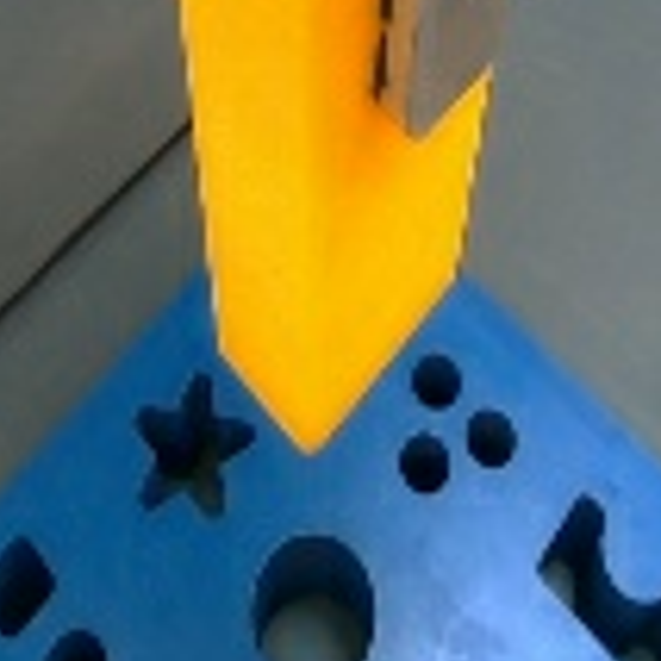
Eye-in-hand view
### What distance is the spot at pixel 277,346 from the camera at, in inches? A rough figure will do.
7

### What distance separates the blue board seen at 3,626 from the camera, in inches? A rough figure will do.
14

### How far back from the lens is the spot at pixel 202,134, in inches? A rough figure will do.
6

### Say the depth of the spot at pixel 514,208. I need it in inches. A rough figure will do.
19

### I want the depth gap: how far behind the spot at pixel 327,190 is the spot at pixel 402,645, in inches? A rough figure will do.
8

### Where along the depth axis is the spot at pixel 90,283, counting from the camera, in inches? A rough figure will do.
18

